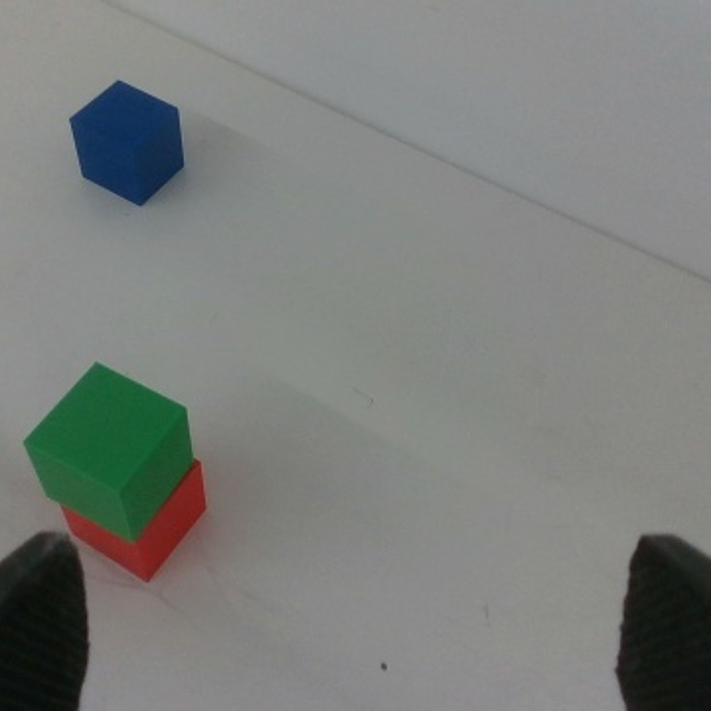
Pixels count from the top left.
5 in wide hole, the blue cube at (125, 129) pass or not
yep
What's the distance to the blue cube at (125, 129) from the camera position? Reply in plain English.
From where the picture was taken, the blue cube at (125, 129) is about 22.7 in away.
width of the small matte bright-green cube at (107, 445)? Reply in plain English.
In reality, the small matte bright-green cube at (107, 445) is 2.6 in wide.
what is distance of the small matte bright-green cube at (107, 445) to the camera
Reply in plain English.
Seen from the camera, the small matte bright-green cube at (107, 445) lies at a depth of 15.3 in.
